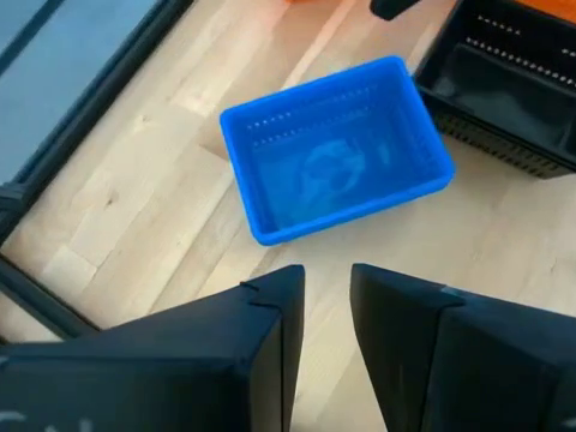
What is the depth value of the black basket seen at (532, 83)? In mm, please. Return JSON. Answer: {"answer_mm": 373}
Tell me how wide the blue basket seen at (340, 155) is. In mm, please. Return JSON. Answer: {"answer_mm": 155}
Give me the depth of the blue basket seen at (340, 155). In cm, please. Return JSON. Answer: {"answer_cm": 36.2}
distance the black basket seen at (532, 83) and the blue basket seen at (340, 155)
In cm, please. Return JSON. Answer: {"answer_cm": 20.2}
